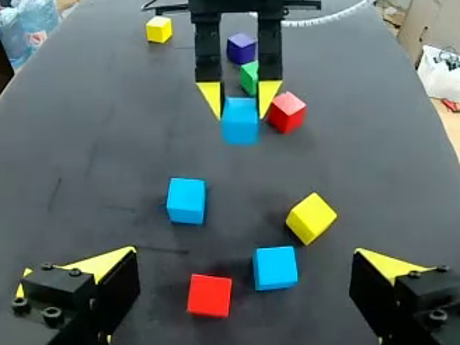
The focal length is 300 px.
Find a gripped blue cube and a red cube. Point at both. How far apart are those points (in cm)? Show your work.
Gripped blue cube: at (240, 111), depth ≈ 25.8 cm
Red cube: at (288, 110), depth ≈ 32.1 cm
Difference across the image ≈ 5.3 cm
Depth difference = 32.1 - 25.8 = 6.3 cm
Total distance = √(difference across the image² + depth difference²) = √(5.3² + 6.3²) = 8.2 cm
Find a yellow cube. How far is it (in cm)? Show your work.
Position in the image: (309, 219)
Edge pixels: (295, 232), (326, 203)
Apparent span = √((326 - 295)² + (232 - 203)²) = 42 px
Real span ≈ 3.7 cm
Depth = focal length · real span / apparent span = 300 · 3.7 / 42 = 26.4 cm
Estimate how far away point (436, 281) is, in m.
0.063
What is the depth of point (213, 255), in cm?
24.7
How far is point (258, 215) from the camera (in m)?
0.275
